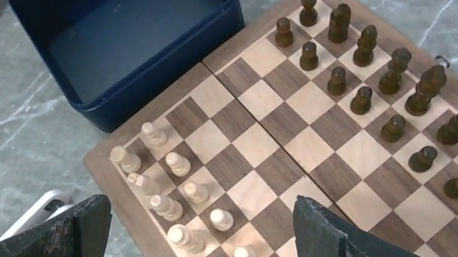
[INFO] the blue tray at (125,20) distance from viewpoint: 432 mm
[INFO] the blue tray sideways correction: left: 96 mm
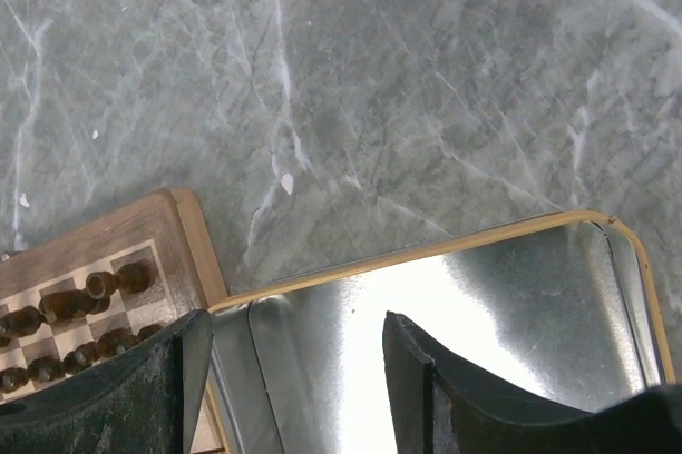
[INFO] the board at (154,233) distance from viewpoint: 262 mm
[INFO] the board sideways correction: left: 82 mm
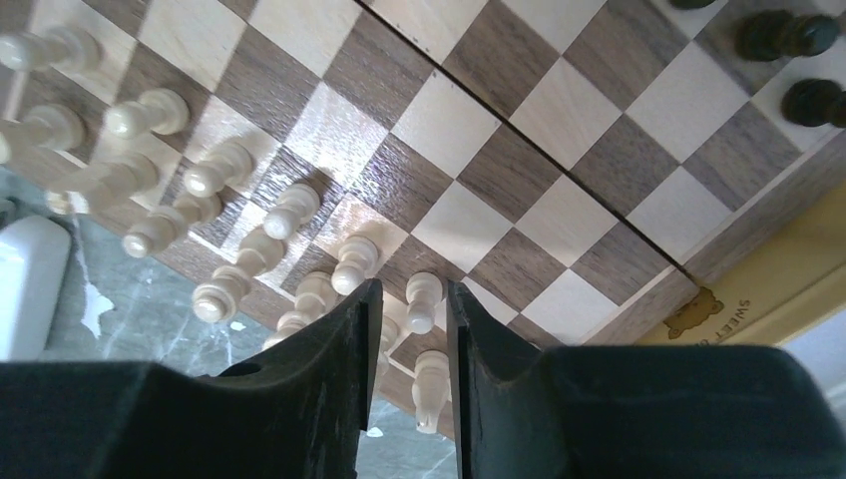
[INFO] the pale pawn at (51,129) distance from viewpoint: 163 mm
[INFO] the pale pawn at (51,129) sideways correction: left: 139 mm
